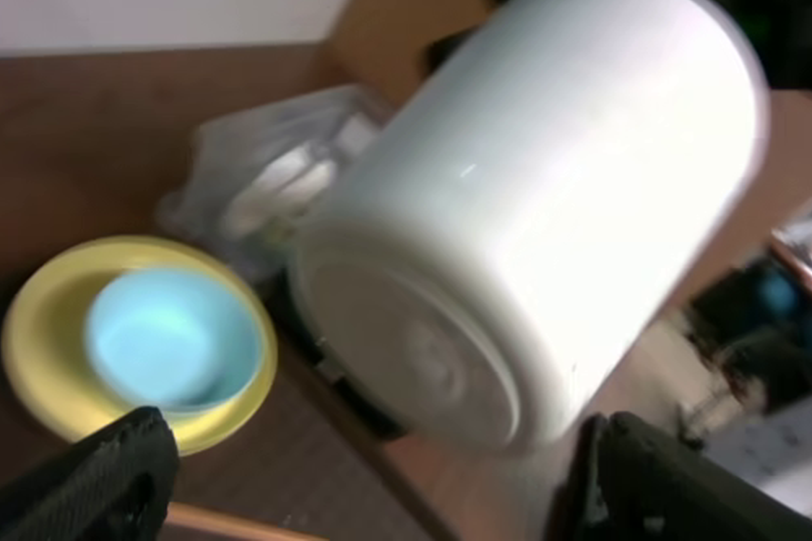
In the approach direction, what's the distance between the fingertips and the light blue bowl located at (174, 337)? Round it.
11 inches
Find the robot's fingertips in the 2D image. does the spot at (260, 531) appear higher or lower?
Lower
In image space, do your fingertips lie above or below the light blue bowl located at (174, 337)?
Below
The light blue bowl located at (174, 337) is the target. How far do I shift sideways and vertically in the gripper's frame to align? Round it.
Left by 7 inches; down by 7 inches
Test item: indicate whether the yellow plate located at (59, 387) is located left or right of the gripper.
Left
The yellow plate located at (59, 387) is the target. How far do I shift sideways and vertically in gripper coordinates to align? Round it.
Left by 8 inches; down by 6 inches
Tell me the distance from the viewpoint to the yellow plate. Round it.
13 inches
